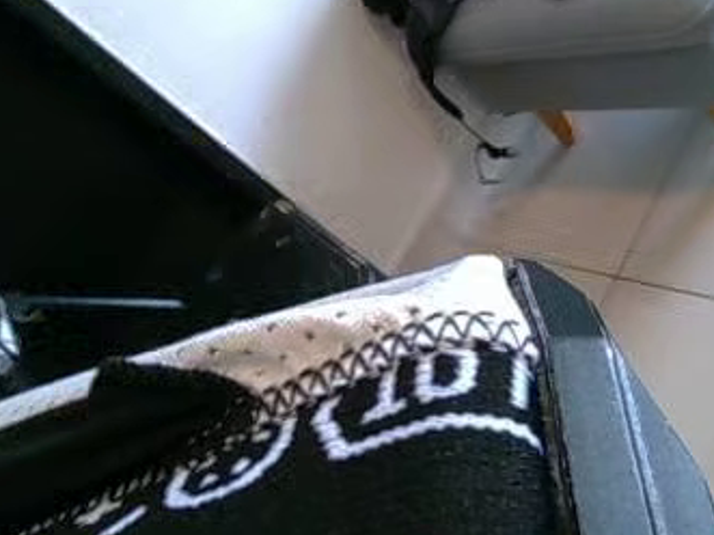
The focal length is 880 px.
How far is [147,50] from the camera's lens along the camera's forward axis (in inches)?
45.14

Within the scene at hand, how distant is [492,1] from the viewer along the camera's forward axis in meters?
1.117

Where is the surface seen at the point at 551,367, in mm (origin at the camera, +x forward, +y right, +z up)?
(77, 17, -9)

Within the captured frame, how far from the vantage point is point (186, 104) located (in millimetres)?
1187

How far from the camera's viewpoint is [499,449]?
0.225 ft

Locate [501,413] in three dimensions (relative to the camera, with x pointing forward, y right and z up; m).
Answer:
(0.072, 0.012, -0.012)

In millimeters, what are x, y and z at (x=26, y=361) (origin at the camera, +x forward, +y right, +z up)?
(1014, -363, -100)

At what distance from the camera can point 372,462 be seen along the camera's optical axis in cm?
7.4

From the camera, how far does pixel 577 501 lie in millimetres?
65

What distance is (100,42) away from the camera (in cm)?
111.8

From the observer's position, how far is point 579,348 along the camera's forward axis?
8.0cm

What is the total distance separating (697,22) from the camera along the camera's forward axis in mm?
902

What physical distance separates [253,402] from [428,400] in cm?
3.3
